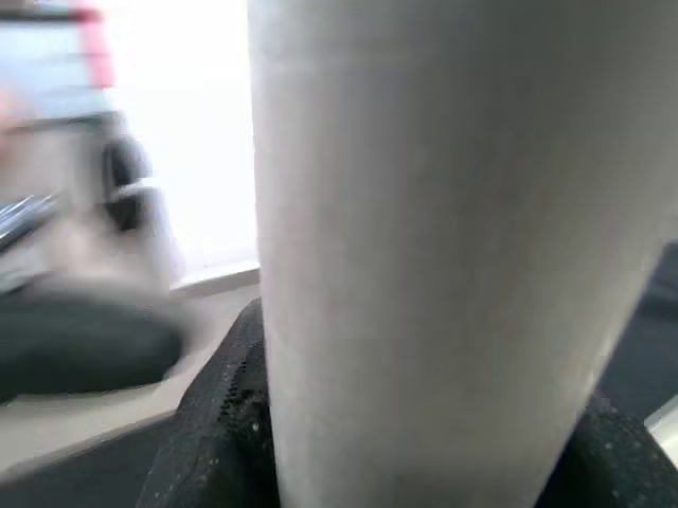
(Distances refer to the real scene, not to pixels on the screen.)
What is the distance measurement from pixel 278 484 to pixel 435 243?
0.144ft

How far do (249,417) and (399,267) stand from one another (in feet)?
0.103

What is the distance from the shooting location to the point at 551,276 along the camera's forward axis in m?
0.050

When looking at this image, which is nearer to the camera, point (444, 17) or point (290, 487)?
point (444, 17)

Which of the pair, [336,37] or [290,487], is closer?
[336,37]

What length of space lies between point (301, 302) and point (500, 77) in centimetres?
3.4

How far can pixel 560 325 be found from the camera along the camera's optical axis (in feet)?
0.174

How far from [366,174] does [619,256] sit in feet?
0.105

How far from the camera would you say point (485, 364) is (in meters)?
0.054

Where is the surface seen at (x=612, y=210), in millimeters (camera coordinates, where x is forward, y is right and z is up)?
(47, 30, 4)

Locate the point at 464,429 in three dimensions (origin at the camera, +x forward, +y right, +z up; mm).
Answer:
(59, 17, -25)

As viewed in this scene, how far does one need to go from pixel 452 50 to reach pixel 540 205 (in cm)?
1.9

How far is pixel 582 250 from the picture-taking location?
4.9cm

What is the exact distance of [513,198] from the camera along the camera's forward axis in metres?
0.045

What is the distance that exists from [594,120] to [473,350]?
0.029 meters

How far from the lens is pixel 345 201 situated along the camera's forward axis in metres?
0.047

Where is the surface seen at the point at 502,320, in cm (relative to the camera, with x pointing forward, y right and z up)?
(5.1, 1.9, -0.9)

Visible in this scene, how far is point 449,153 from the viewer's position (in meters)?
0.043

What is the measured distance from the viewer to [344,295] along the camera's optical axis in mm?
52

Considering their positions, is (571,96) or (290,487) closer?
(571,96)

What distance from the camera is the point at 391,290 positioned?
0.051 meters
